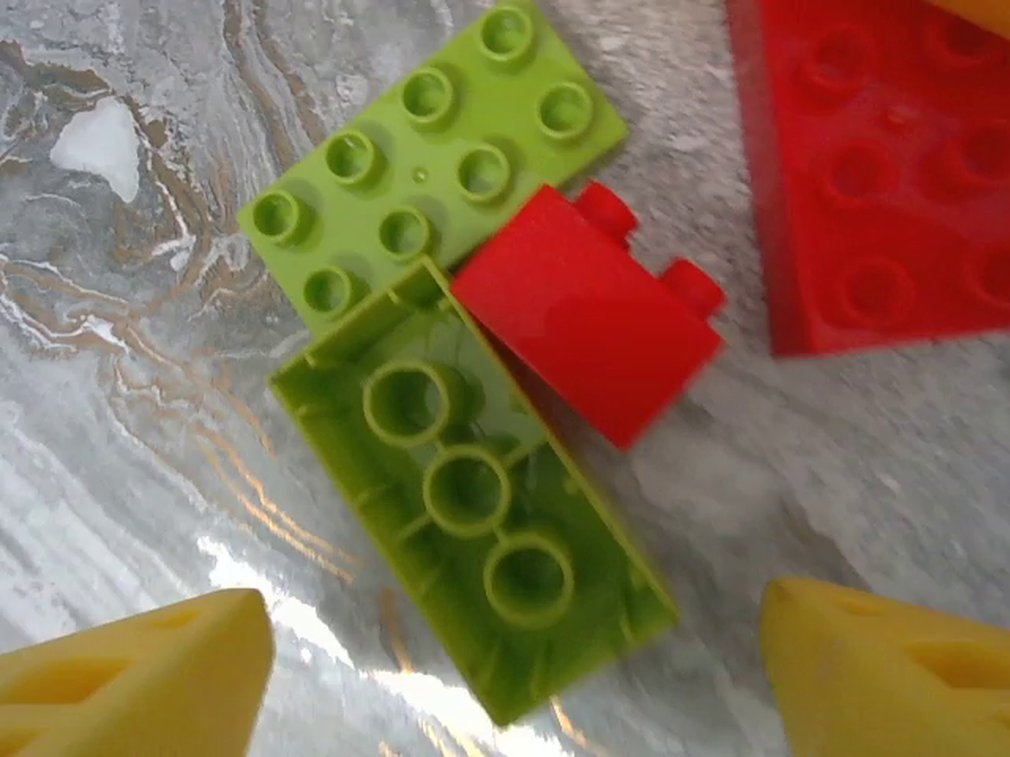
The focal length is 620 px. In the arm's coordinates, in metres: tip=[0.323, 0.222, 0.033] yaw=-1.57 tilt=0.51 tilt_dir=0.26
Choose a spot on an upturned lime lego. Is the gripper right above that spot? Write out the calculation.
Upturned lime lego: at (474, 505)
Where the gripper would land: (514, 612)
Gap right in the image ~ -0.007 m
Gap up in the image ~ 0.016 m
Image right, in the arm's axes = (cos(yaw), sin(yaw)) = (cos(-1.57), sin(-1.57)) = (0.001, -1.000)
Image up, in the arm's axes = (-sin(yaw), cos(yaw)) = (1.000, 0.001)
Move = gap right * image right + gap up * image up = -0.007 * (0.001, -1.000) + 0.016 * (1.000, 0.001) = (0.016, 0.007) m
Goal = tip + move = (0.323, 0.222) + (0.016, 0.007) = (0.339, 0.229) m
Length of the move = sqrt(0.016**2 + 0.007**2) = 0.017 m
Lined up (within 0.02 m)? 0.017 < 0.02, so yes
